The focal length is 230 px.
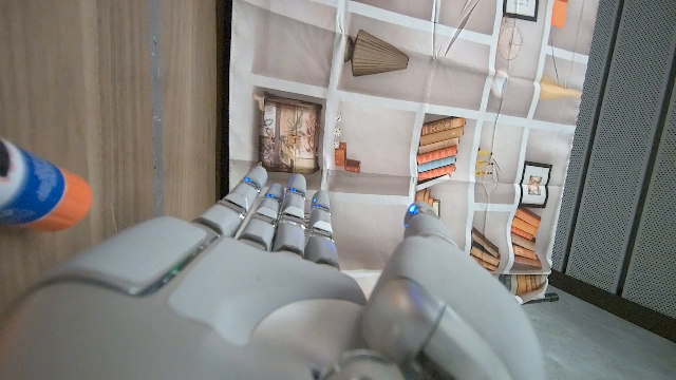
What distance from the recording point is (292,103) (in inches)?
17.72

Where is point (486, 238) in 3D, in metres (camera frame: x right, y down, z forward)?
(0.376, 0.096, 0.576)

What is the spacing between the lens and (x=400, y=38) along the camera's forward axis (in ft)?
1.53

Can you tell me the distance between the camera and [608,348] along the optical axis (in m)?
0.78

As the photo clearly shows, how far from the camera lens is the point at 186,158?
298 mm

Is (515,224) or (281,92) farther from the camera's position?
(515,224)

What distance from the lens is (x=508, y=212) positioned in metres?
0.59

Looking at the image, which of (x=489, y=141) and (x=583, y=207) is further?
(x=583, y=207)

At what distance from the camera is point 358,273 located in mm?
548

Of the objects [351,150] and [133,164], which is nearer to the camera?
[133,164]

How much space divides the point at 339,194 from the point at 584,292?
4.471ft

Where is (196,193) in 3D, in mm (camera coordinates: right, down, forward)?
(-198, -3, 340)

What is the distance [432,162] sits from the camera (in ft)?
1.76

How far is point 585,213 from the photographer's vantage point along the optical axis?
1.09 m

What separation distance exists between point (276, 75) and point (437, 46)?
1.108ft

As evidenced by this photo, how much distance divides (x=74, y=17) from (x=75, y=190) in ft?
0.31

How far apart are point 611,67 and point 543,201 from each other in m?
0.90

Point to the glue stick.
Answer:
[37, 190]
